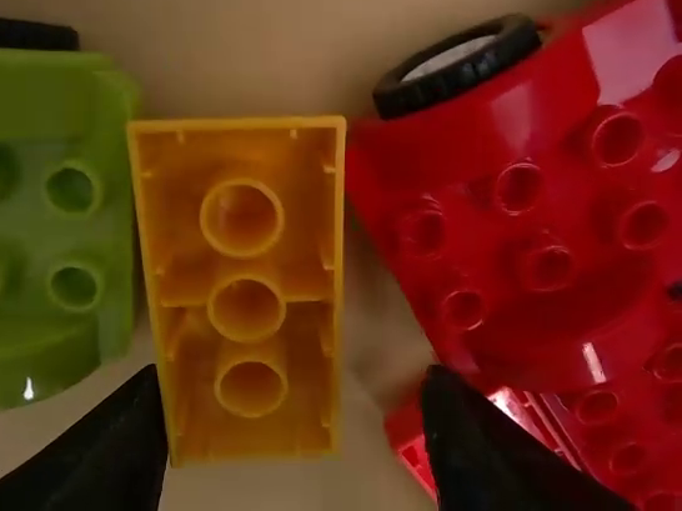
The displacement from the fingertips to the yellow block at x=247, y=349 in the end-effector frame is 9 mm to the left, 12 mm up and 1 mm back.
In the photo, the black wheel is found to the right of the gripper.
Along the tool axis, the black wheel sits beyond the tool tip by 6 mm.
From the hand camera's perspective, the black wheel is offset from the gripper centerline by 60 mm up.
